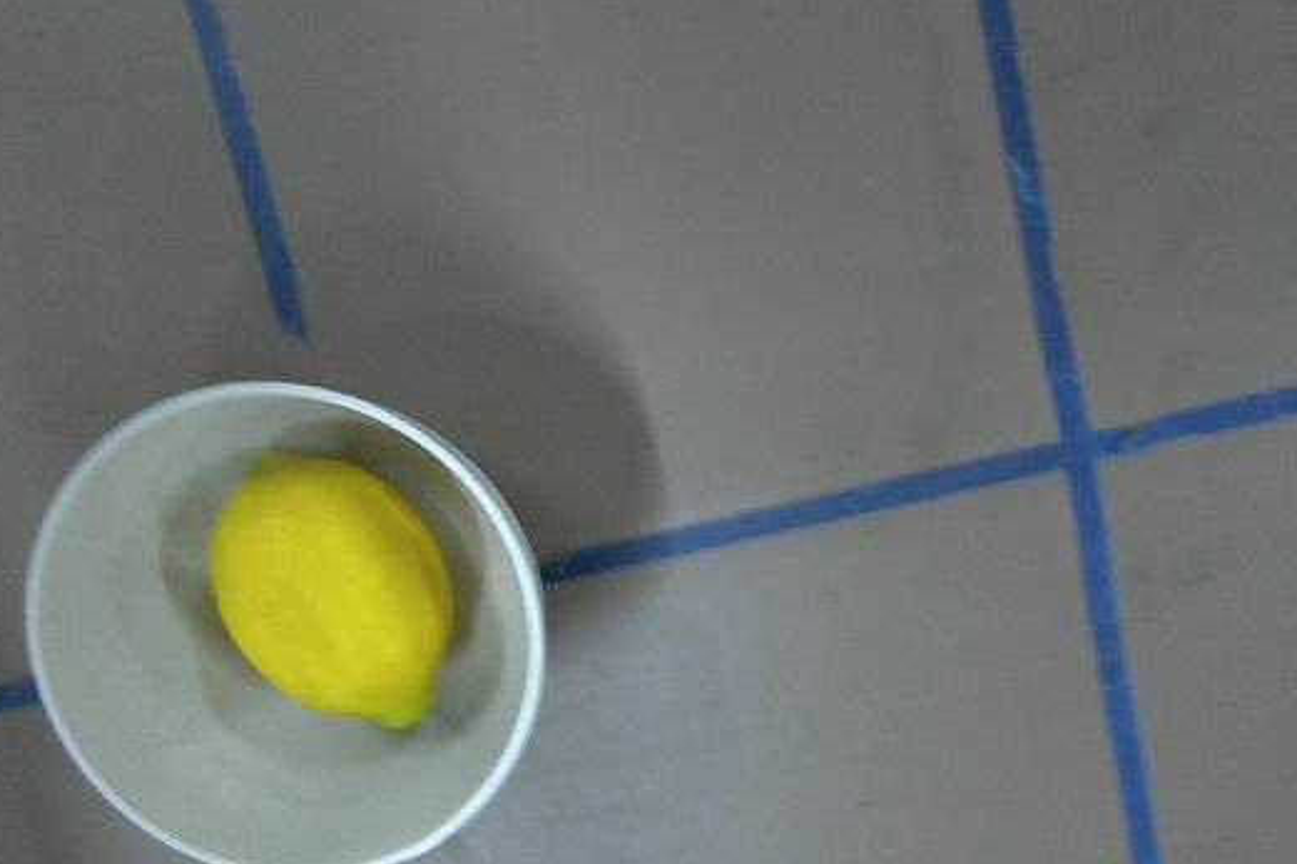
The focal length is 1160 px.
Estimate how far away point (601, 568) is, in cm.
39.9
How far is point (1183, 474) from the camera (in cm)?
38.5
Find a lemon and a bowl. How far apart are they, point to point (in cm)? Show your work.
Lemon: pixel (327, 571), depth ≈ 34.0 cm
Bowl: pixel (260, 785), depth ≈ 37.4 cm
Difference in the image plane ≈ 7.9 cm
Depth difference = 37.4 - 34.0 = 3.4 cm
Straight-line distance = √(difference in the image plane² + depth difference²) = √(7.9² + 3.4²) = 8.6 cm
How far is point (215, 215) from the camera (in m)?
0.38
